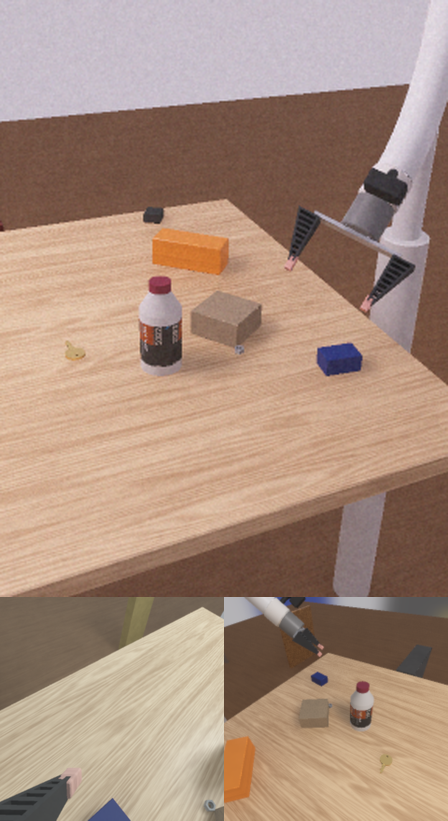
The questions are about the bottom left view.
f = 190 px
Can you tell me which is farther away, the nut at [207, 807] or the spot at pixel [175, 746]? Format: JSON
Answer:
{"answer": "spot at pixel [175, 746]"}
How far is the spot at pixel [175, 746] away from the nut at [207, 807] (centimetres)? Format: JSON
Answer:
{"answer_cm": 9.3}
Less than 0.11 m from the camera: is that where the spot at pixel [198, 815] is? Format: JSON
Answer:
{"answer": false}
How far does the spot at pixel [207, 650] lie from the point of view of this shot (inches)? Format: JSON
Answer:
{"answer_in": 18.9}
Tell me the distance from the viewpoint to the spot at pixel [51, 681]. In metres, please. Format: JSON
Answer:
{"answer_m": 1.594}
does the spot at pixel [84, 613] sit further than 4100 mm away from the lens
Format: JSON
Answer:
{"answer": false}
